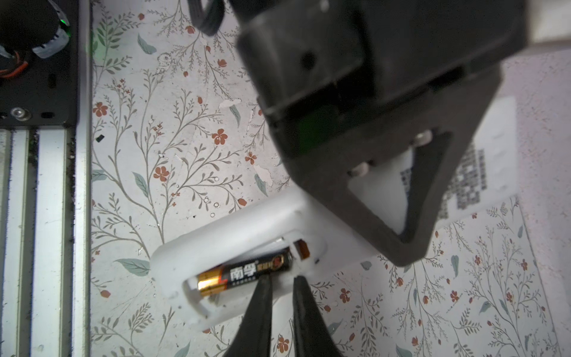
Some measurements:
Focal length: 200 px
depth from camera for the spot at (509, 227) ~38.4 cm.
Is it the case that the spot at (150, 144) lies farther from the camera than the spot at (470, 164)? Yes.
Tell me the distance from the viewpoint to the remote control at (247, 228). ~9.0 cm.
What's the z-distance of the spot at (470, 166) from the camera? ~8.9 cm.
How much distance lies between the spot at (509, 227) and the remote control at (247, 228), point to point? ~54.5 cm.
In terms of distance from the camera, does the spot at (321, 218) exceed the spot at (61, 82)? No.
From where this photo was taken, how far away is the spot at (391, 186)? ~8.7 cm.
